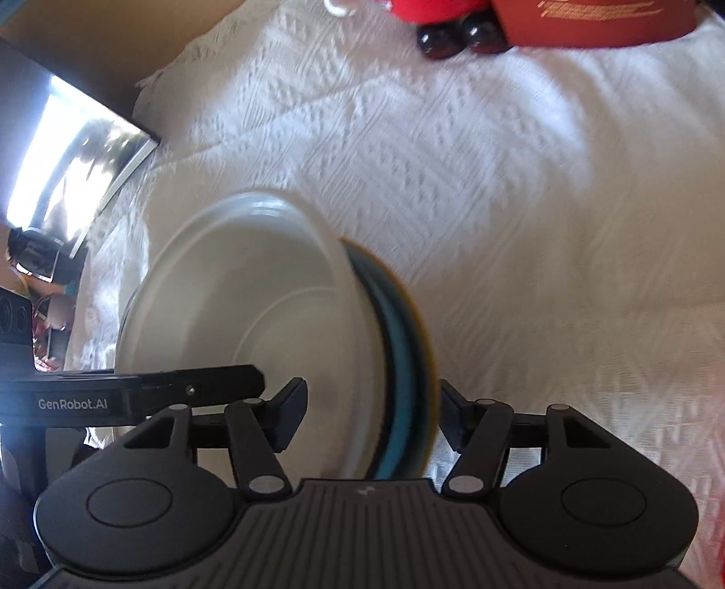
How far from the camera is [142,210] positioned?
0.360 meters

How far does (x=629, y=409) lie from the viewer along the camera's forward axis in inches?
4.64

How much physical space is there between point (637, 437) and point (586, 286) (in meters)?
0.079

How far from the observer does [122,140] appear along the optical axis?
312mm

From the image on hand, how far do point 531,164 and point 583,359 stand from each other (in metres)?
0.113

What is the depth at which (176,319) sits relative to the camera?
0.141 m

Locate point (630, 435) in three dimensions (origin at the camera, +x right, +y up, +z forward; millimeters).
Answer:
(123, -61, 113)

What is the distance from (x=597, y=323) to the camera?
0.448 feet

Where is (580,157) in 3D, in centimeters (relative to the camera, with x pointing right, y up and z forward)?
(12.2, 8.4, 15.2)

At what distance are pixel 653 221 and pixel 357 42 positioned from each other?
0.928 ft

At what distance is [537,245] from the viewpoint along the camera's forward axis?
0.161 meters

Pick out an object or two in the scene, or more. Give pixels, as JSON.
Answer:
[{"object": "dark screen", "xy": [68, 158]}]

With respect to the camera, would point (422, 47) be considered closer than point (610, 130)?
No

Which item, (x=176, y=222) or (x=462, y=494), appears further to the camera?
(x=176, y=222)

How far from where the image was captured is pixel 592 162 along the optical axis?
147mm

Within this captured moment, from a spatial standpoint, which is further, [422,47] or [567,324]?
[422,47]

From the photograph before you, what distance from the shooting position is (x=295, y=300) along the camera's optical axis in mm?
154

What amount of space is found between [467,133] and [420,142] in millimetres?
34
